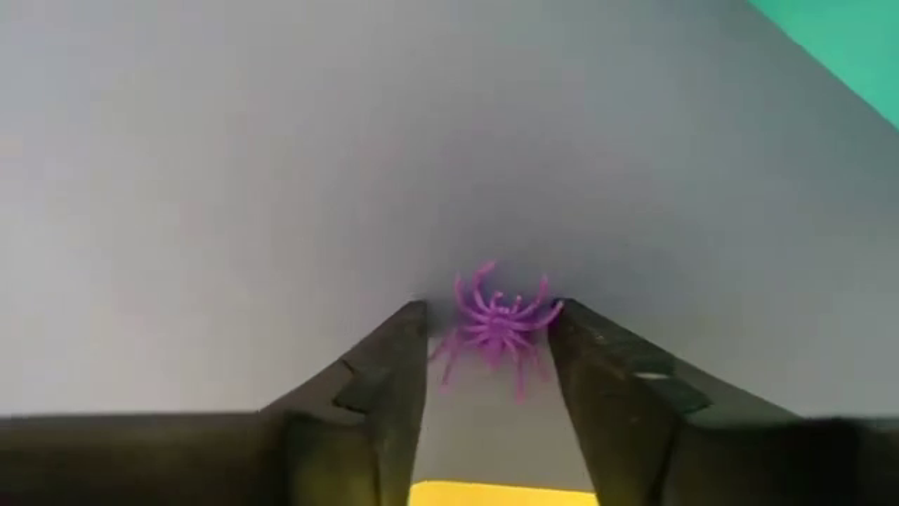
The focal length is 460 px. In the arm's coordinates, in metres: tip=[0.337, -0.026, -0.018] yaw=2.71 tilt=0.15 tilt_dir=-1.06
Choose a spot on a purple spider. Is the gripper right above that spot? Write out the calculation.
Purple spider: at (497, 329)
Going straight down, the gripper lands at: (492, 328)
Offset right in the image ≈ 0.002 m
Offset up in the image ≈ 0.005 m
Image right, in the arm's axes = (cos(yaw), sin(yaw)) = (cos(2.71), sin(2.71)) = (-0.908, 0.418)
Image up, in the arm's axes = (-sin(yaw), cos(yaw)) = (-0.418, -0.908)
Move = offset right × image right + offset up × image up = 0.002 × (-0.908, 0.418) + 0.005 × (-0.418, -0.908) = (-0.004, -0.004) m
New position = tip + move = (0.337, -0.026) + (-0.004, -0.004) = (0.333, -0.030) m
Length of the move = √((-0.004)² + (-0.004)²) = 0.006 m
Lined up (within 0.02 m)? 0.006 < 0.02, so yes
